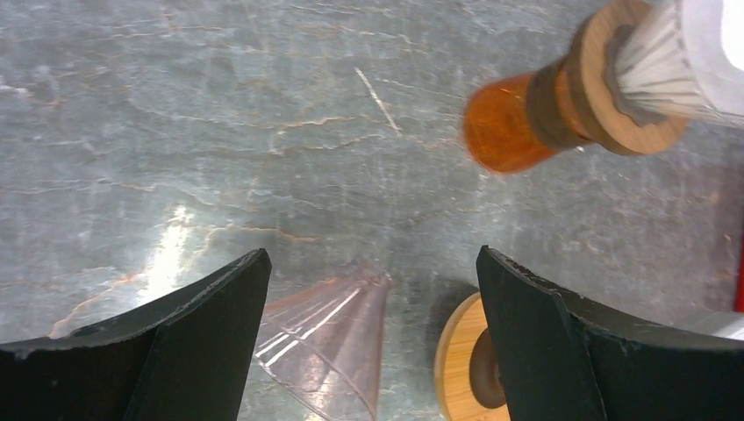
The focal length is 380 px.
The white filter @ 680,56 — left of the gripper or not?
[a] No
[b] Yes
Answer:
[a]
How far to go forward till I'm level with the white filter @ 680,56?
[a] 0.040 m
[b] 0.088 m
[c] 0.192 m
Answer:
[b]
